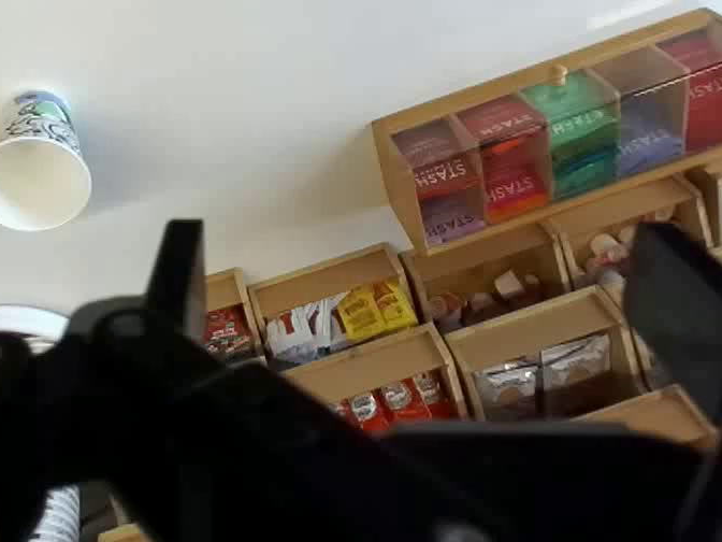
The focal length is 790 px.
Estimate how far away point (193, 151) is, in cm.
76.2
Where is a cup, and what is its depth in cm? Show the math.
Location: (32, 177)
Edges: (7, 226), (69, 116)
Apparent span = √((69 − 7)² + (226 − 116)²) = 126 px
Physical span ≈ 10.1 cm
Distance from the camera = focal length × physical span / apparent span = 790 × 10.1 / 126 = 63.3 cm
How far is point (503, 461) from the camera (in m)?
0.09
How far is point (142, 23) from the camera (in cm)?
68.0
